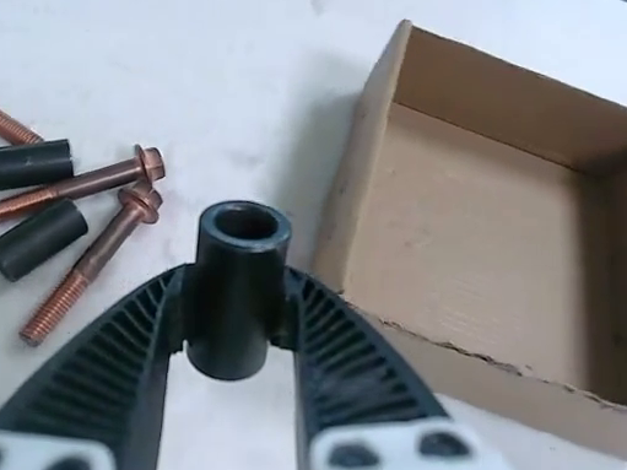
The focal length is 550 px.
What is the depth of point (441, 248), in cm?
25.1
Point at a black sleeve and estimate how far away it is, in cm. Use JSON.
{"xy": [244, 250], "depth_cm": 11.1}
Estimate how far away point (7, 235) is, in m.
0.201
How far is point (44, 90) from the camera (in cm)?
25.2
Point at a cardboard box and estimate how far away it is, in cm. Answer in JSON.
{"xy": [380, 135], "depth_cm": 21.5}
